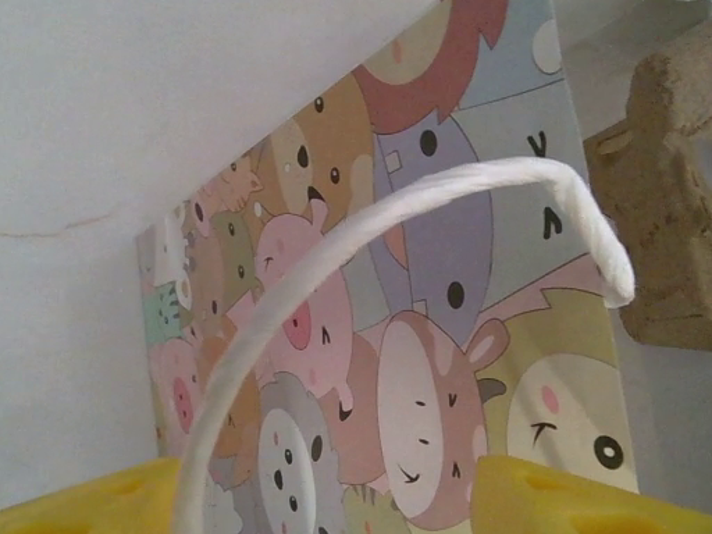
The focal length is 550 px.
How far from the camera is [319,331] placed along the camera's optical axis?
0.546ft

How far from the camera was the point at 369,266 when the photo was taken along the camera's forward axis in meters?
0.148

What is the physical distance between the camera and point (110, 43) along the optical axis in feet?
1.063

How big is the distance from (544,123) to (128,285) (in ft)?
0.859

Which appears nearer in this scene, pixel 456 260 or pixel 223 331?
pixel 456 260

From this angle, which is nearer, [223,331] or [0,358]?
[223,331]

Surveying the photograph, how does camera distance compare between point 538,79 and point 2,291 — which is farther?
point 2,291

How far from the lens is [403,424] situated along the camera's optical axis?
0.462ft

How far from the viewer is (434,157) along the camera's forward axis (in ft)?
0.415

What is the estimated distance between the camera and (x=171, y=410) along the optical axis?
28.0cm

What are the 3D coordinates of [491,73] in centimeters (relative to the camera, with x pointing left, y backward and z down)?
(-2.8, -11.5, -4.0)

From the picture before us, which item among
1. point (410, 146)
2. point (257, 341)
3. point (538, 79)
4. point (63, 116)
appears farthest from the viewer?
point (63, 116)

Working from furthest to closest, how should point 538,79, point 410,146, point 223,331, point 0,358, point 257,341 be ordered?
point 0,358
point 223,331
point 410,146
point 538,79
point 257,341

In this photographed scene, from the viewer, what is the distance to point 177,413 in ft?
0.900

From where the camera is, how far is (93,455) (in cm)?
28.1

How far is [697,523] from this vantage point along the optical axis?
68mm

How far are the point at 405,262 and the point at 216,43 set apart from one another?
0.295 meters

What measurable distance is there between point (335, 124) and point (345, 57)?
30.9cm

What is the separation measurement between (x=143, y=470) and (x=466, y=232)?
0.081 meters

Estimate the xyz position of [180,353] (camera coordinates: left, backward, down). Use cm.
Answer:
(8.7, -26.4, 4.3)

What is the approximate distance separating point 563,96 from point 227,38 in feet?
1.056

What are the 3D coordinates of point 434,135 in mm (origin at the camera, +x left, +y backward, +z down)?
(-18, -126, -30)

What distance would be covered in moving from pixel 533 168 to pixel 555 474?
4.9 cm
